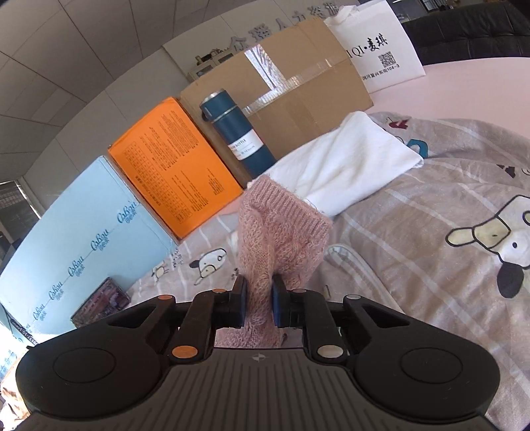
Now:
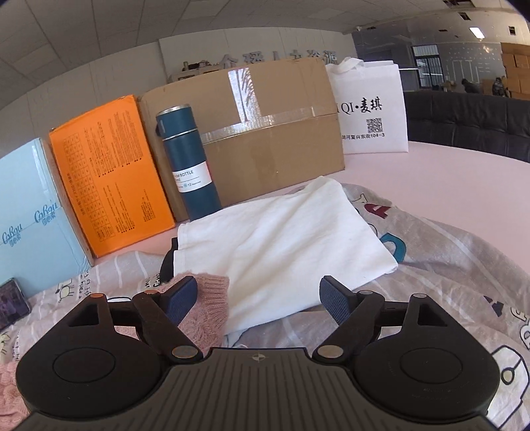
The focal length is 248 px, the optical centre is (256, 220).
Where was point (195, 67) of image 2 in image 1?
[208, 57]
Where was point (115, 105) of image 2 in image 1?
[160, 109]
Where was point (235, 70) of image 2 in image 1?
[250, 49]
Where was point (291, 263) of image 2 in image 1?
[339, 174]
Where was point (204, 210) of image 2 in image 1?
[263, 168]
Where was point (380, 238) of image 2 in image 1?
[406, 144]
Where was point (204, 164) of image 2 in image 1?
[253, 131]
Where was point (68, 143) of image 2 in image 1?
[128, 152]
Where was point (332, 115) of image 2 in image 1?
[346, 61]
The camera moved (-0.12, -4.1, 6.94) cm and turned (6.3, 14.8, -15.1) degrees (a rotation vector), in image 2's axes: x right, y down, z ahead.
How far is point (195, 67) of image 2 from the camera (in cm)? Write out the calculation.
Match in image 1: (208, 57)
Lens distortion: too large to triangulate
Depth by eye ≈ 317.6 cm
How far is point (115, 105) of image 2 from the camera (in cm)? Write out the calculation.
Match in image 1: (160, 109)
Lens distortion: too large to triangulate
Depth by eye ≈ 36.9 cm
